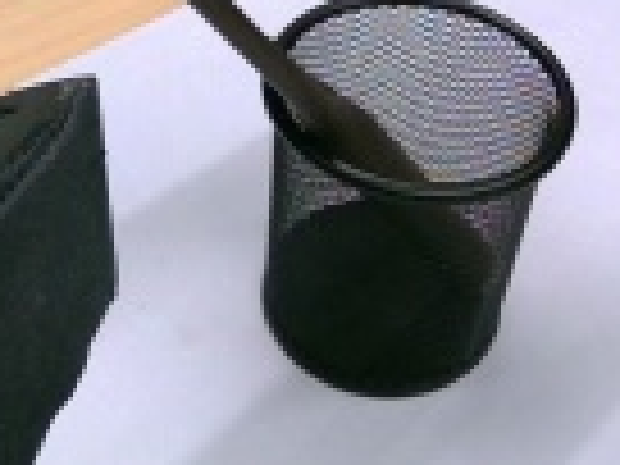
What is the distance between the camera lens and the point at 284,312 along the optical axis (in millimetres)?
324

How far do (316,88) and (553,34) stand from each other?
255 mm

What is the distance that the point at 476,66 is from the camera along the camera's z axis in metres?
0.309

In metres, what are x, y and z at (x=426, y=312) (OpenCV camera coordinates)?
(0.035, 0.023, 0.296)

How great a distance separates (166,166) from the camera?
389mm

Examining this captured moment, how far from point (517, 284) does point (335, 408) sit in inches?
3.32

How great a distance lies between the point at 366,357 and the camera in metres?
0.313

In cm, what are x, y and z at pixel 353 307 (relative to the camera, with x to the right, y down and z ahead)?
(1.4, 2.2, 29.8)

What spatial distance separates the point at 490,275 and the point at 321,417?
0.234 feet

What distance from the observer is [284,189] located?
0.286 metres

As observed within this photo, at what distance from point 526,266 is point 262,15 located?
17.7 centimetres

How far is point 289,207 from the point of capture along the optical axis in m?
0.289

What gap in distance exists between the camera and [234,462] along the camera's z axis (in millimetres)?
308

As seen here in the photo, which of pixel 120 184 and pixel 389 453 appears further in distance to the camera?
pixel 120 184

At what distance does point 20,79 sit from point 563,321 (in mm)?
259

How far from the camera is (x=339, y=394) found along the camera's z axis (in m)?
0.325

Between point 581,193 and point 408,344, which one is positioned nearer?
point 408,344

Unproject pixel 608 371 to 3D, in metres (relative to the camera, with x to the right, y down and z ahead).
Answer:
(0.103, 0.048, 0.335)

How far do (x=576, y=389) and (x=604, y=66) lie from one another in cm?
18.3

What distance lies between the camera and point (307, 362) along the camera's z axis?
32.7 centimetres
